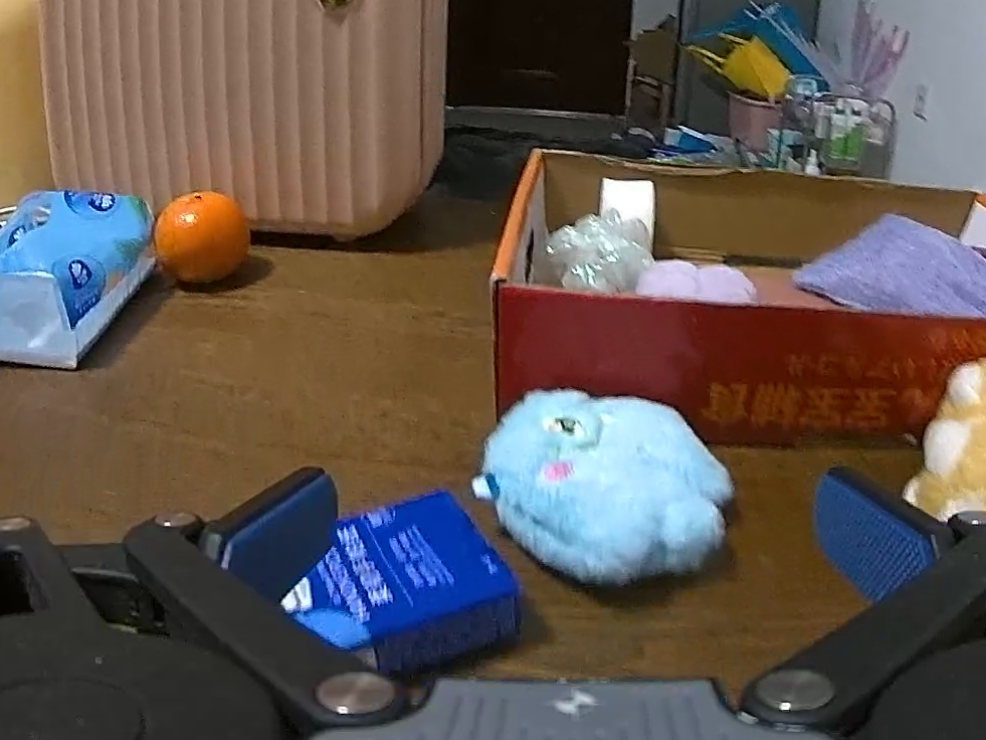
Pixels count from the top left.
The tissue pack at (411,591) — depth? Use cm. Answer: 20.1
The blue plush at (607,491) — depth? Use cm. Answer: 23.7
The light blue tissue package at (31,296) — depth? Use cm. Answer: 31.6
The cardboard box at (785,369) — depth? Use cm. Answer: 30.3
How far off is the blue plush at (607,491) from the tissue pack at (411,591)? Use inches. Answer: 2.8
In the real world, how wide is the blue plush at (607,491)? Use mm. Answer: 84
